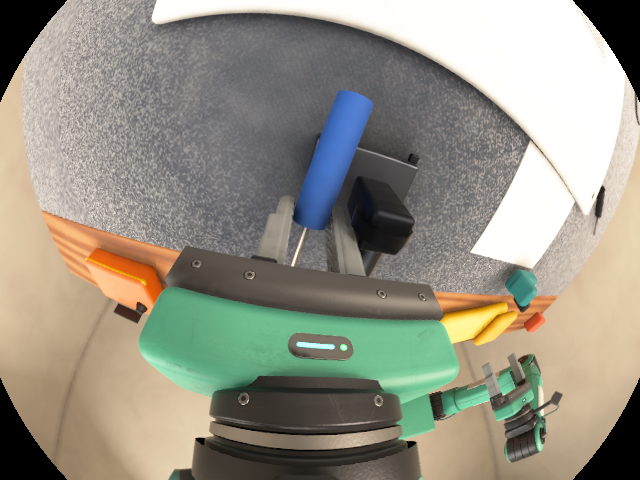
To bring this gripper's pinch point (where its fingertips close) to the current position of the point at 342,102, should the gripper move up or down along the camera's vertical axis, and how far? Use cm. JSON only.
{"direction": "up", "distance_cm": 6.4}

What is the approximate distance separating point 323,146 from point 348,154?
1.7 centimetres

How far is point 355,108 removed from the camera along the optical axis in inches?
4.36

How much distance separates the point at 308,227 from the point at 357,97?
0.092m

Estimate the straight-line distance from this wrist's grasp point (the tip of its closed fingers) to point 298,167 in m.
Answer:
0.064

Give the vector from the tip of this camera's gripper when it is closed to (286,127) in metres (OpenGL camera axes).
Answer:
(-0.024, 0.083, -0.012)

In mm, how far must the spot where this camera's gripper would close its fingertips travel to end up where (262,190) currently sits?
80

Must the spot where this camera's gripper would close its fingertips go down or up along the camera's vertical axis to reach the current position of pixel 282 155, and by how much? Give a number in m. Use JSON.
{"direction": "up", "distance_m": 0.061}

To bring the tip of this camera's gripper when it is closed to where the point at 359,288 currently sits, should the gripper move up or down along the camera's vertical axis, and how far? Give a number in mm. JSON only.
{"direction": "down", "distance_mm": 41}

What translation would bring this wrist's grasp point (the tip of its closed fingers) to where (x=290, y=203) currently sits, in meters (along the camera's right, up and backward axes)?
(-0.013, 0.004, 0.018)

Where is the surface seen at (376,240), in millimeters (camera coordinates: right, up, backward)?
(32, 0, -115)

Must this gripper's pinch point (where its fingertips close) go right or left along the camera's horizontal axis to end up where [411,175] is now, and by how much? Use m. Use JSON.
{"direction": "right", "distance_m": 0.094}

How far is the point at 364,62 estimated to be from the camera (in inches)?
5.39

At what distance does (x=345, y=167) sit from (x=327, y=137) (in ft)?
0.074

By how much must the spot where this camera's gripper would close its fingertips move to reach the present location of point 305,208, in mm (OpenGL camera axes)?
(-2, -1, 26)

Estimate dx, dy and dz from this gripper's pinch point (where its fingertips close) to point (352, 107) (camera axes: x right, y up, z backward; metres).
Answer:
(0.028, 0.059, 0.053)

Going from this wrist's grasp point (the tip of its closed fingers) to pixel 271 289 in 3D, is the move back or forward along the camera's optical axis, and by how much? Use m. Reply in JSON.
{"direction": "back", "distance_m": 0.095}

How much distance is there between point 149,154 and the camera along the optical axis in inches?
6.89

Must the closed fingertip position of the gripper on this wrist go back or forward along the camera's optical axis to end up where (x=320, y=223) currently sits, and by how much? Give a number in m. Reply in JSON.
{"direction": "back", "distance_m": 0.021}

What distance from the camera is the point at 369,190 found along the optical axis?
131 mm
